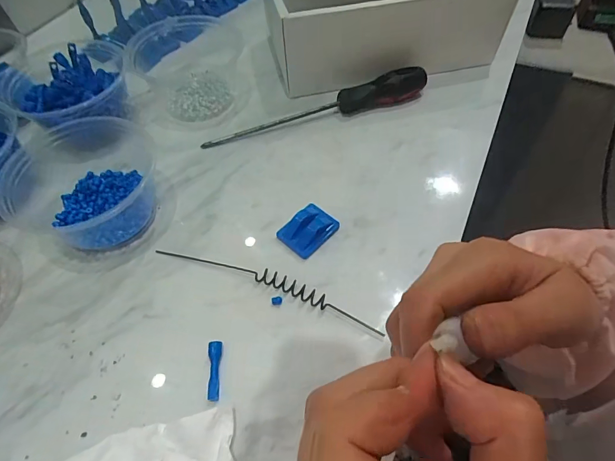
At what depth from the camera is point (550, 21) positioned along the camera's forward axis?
59.3 centimetres

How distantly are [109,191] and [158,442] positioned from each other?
0.21 meters

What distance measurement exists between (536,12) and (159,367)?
0.68 metres

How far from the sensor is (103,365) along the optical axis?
0.27m

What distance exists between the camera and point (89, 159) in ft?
1.20

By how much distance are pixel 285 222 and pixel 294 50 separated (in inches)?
6.84

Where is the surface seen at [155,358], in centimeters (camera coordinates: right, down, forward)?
(-10.6, 8.9, 26.8)

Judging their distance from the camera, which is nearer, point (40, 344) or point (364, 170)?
point (40, 344)

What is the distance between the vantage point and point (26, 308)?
0.947 feet

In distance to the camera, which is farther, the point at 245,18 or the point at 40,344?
the point at 245,18

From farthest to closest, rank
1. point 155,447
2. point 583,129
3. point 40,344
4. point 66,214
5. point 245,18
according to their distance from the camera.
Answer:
point 583,129, point 245,18, point 66,214, point 40,344, point 155,447

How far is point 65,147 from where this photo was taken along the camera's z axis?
0.36 m

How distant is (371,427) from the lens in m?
0.10

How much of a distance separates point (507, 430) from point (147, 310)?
0.25 metres

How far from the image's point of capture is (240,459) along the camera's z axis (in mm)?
233

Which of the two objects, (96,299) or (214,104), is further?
(214,104)

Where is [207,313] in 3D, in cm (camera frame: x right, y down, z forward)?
(-7.4, 6.1, 28.4)

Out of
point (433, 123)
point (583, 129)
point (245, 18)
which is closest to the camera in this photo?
point (433, 123)

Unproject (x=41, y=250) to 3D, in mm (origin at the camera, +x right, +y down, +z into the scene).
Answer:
(-219, 17, 316)

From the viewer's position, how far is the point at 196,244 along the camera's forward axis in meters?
0.32

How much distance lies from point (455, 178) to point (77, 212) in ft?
1.10

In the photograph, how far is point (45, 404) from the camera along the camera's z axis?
0.25m

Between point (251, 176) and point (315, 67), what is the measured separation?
13.7 centimetres
